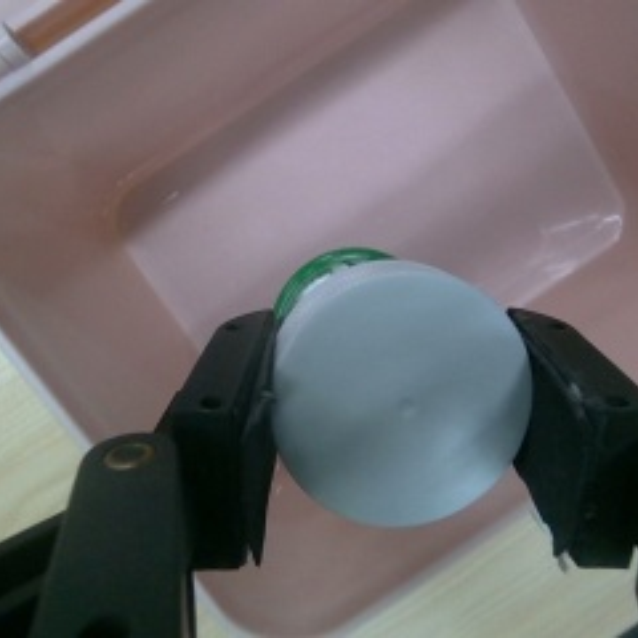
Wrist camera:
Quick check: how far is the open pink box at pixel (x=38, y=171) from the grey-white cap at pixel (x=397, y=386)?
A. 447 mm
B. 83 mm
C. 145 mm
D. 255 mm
C
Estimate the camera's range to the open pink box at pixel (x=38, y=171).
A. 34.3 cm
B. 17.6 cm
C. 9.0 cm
B
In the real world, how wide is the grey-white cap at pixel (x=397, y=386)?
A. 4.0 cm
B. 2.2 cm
A
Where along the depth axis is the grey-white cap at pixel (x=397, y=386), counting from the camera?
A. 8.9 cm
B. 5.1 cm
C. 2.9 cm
A
